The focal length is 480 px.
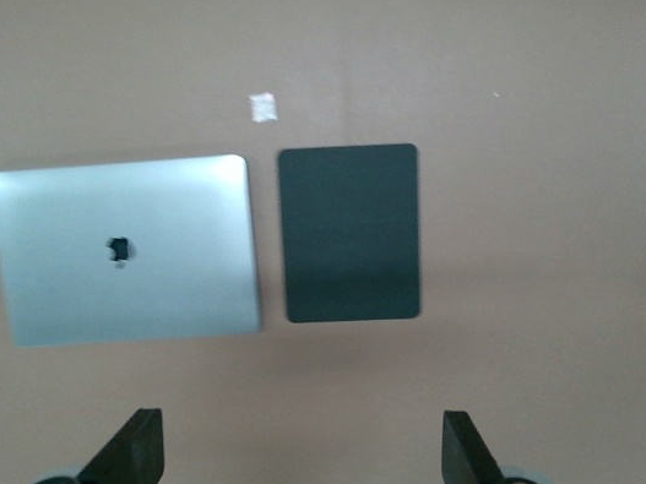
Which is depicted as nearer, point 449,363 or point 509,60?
point 509,60

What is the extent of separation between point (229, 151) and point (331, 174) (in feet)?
0.40

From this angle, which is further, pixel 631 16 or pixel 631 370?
pixel 631 370

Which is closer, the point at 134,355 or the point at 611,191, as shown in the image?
the point at 611,191

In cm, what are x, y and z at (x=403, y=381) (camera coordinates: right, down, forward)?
(10.1, 17.3, 58.7)

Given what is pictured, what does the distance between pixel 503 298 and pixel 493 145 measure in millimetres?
182

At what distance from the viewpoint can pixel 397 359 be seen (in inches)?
22.93

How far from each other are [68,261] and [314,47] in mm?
383

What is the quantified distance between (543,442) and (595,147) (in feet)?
1.21

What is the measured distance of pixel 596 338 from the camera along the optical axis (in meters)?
0.57

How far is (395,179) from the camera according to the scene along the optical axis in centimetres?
55.0

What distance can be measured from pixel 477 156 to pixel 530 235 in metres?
0.11

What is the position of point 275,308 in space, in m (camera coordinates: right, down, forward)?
(-0.058, 0.080, 0.578)

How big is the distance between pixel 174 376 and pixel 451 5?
1.792 ft

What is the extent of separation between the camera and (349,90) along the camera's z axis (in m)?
0.54

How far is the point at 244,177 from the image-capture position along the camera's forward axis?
1.796 ft

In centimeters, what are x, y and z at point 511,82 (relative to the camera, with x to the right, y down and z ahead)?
(21.3, -18.0, 53.0)

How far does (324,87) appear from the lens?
53.8 cm

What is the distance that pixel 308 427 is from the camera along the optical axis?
600mm

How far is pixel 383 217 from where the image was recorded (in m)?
0.56

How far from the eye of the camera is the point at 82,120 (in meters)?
0.55
